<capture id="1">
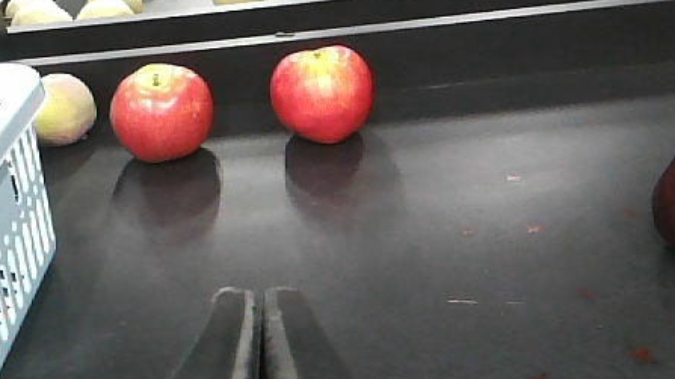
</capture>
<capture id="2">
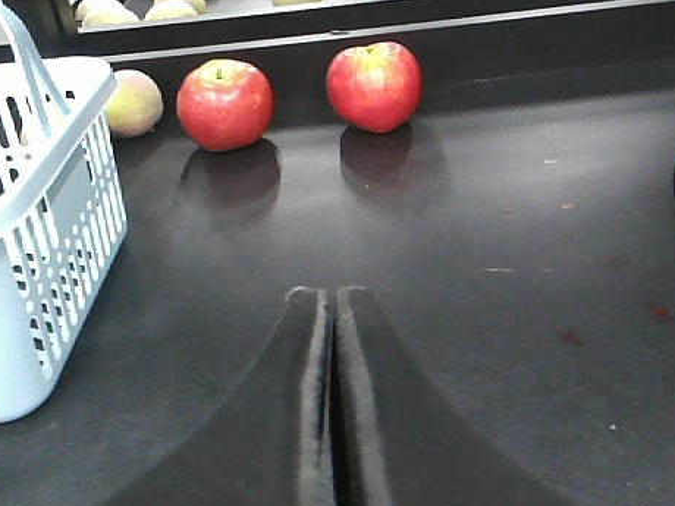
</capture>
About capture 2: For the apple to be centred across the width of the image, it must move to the right.
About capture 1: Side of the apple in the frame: left.
